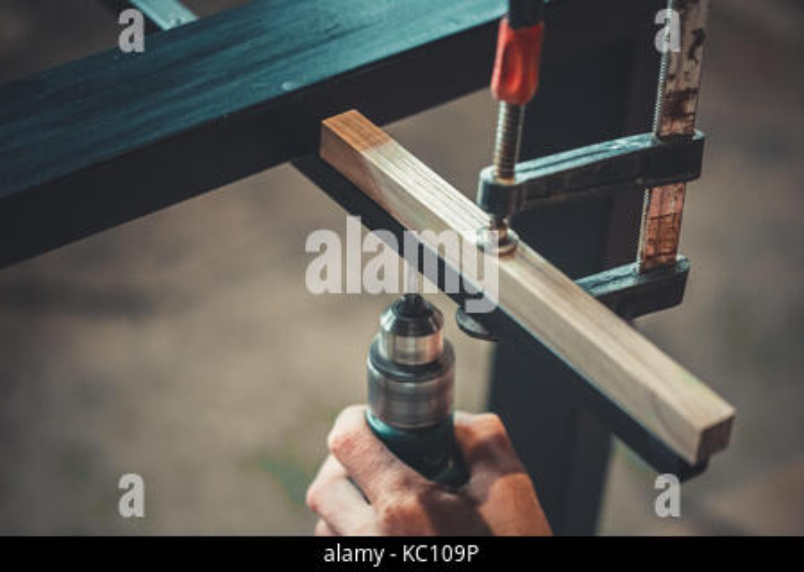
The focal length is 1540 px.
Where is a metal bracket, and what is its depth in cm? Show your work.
Location: (594, 172)
Edge pixels: (477, 195), (703, 149)
Size in the image = √((703 - 477)² + (195 - 149)²) = 231 px
Real size ≈ 16.2 cm
Depth = focal length · real size / size in the image = 1540 · 16.2 / 231 = 108.0 cm
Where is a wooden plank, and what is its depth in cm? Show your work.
Location: (538, 294)
Edge pixels: (324, 122), (724, 444)
Size in the image = √((724 - 324)² + (444 - 122)²) = 514 px
Real size ≈ 34.5 cm
Depth = focal length · real size / size in the image = 1540 · 34.5 / 514 = 103.4 cm
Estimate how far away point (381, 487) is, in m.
1.19
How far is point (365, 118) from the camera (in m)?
1.16
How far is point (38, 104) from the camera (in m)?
1.13
